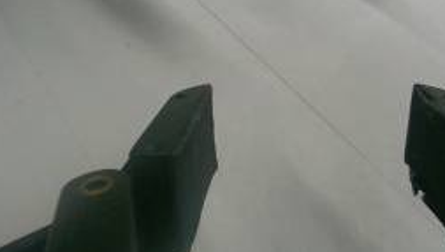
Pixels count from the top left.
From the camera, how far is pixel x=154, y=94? 0.191 meters
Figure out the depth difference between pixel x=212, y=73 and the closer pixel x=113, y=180 0.122 meters
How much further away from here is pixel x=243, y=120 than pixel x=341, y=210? 0.026 meters
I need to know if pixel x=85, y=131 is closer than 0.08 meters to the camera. No
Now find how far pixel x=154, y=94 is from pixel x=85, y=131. 0.034 meters
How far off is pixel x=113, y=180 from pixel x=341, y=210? 0.106 meters
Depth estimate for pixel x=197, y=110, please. 0.088 meters
